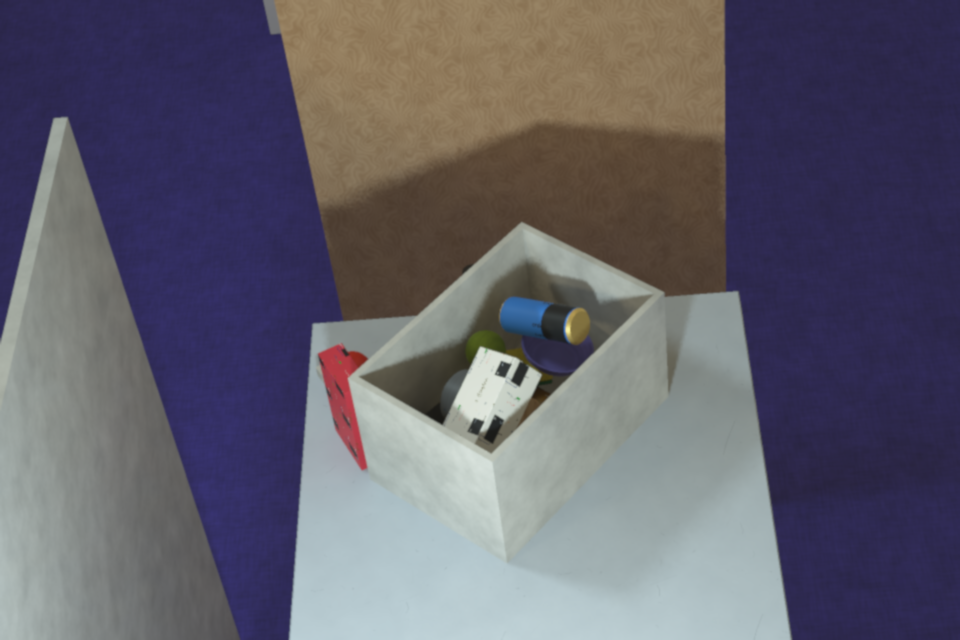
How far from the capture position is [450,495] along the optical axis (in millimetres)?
2571

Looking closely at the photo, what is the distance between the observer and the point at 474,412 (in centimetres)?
250.9

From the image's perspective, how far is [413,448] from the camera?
8.390 feet

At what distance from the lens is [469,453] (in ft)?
8.056

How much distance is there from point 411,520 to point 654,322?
44.7cm

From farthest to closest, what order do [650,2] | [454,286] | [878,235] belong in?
[878,235]
[650,2]
[454,286]

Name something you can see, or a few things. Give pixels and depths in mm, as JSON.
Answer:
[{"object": "can", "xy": [544, 320], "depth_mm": 2647}]

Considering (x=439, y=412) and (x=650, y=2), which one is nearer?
(x=439, y=412)

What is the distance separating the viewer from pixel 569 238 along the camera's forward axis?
324.5 cm

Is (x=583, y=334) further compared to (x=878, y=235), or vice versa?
(x=878, y=235)

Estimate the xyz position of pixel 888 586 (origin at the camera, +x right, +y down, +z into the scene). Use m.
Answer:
(0.797, 0.520, 3.623)

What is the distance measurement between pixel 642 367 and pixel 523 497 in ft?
0.899

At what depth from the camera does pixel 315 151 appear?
10.164ft

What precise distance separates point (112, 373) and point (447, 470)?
59.1cm

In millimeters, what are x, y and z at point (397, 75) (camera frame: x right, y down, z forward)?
(-133, -393, 2986)

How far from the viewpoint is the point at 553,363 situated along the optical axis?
8.940ft

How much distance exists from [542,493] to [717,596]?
0.278 metres

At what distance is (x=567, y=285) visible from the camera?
9.017ft
